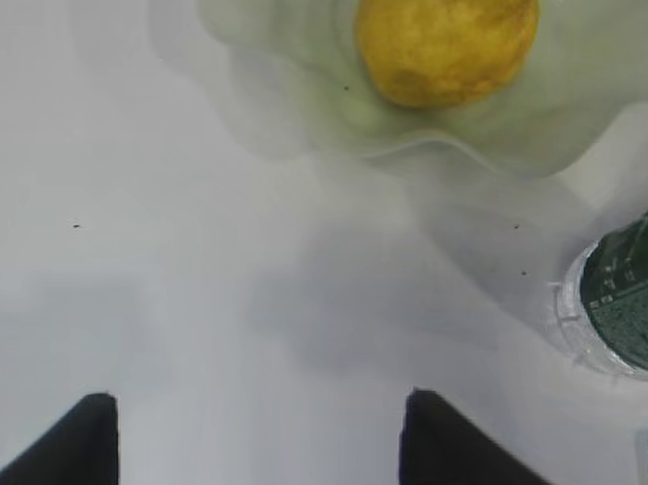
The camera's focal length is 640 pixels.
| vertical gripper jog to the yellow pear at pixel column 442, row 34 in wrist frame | 7 cm up. |
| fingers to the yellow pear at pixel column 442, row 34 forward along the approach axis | 17 cm. |
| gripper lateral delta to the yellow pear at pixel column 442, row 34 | 7 cm right. |
